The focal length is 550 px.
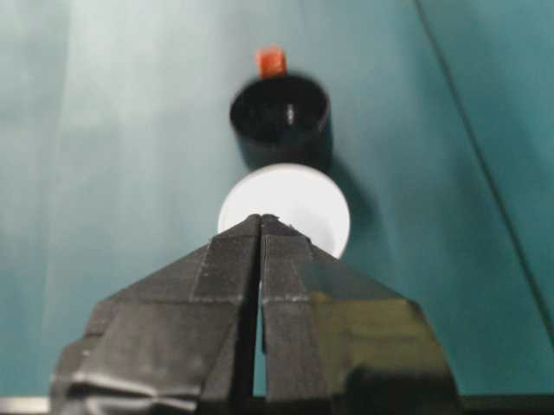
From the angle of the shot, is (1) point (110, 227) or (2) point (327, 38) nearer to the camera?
(1) point (110, 227)

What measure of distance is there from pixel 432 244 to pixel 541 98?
0.164 m

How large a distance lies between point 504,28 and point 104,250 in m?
0.390

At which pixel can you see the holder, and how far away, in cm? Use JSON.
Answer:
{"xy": [279, 117], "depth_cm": 42.2}

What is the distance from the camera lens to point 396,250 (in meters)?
0.379

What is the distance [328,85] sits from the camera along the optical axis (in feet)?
1.530

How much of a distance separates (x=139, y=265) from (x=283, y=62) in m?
0.184

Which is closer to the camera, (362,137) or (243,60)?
(362,137)

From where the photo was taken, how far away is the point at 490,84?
17.50 inches

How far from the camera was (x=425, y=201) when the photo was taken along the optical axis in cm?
39.5

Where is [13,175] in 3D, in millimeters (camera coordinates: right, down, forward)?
(-236, -49, 460)

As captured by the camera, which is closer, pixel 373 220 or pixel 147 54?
pixel 373 220

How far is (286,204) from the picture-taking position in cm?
35.9

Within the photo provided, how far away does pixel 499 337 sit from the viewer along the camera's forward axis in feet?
1.116

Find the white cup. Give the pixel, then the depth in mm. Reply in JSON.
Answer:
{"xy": [286, 207], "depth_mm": 360}

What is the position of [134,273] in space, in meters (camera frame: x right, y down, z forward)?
(-0.112, 0.030, 0.397)

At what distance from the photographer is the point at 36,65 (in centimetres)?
53.0

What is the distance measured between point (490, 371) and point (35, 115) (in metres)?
0.438

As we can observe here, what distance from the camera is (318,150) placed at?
1.274 feet
